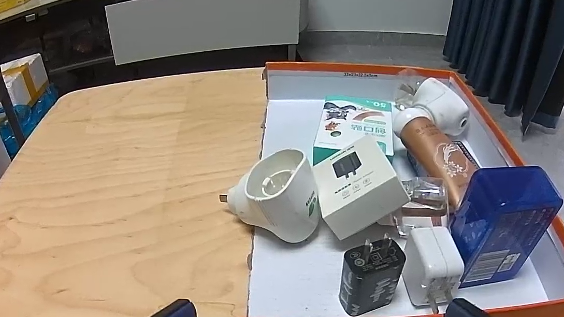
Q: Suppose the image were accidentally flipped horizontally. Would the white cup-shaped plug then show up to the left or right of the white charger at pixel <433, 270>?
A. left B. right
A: B. right
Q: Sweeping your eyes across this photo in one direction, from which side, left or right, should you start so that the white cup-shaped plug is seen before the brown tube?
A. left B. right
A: A. left
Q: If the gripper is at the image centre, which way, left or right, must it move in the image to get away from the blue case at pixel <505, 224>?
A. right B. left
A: B. left
